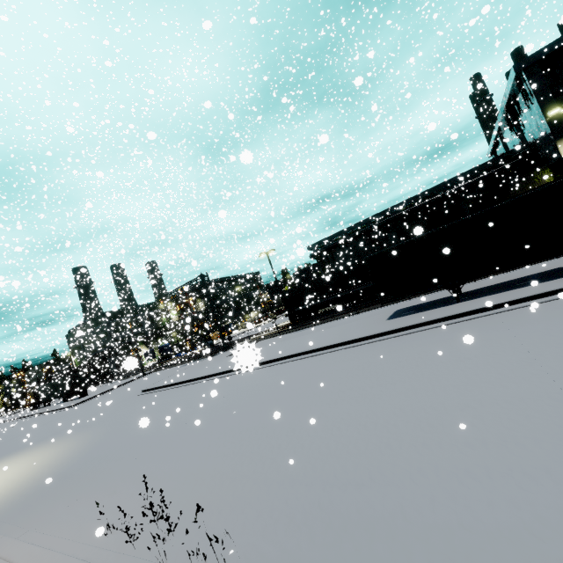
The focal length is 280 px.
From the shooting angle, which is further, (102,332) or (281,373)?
(102,332)

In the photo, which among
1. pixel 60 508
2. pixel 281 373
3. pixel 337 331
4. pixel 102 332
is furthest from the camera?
pixel 102 332

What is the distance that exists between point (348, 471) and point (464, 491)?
1.77 m

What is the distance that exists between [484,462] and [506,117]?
45639 millimetres

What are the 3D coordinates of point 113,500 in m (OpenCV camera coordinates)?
(-4.08, 5.29, 6.81)

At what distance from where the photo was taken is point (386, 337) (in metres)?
12.5

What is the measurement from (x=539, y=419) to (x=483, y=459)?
1.29 metres

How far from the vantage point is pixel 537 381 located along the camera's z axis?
17.8ft

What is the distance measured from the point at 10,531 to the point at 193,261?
8016 millimetres

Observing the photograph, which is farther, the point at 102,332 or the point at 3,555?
the point at 102,332

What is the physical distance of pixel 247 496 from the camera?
5.10m

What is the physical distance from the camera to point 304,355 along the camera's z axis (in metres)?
14.8

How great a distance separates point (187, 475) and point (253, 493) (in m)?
2.45

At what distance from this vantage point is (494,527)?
3061 mm

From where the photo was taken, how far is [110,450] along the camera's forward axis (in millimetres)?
10812

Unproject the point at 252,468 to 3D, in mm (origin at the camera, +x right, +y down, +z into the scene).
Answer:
(-626, 3969, 5977)

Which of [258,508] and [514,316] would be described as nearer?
[258,508]

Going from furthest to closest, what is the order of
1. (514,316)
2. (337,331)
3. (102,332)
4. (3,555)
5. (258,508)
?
(102,332)
(337,331)
(514,316)
(3,555)
(258,508)

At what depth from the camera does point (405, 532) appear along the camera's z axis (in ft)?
11.0

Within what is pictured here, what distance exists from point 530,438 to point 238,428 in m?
6.87

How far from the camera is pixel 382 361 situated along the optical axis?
973cm

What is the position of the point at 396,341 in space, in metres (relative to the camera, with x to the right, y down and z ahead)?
(4.73, 2.48, 11.59)

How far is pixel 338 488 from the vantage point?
4.49 metres
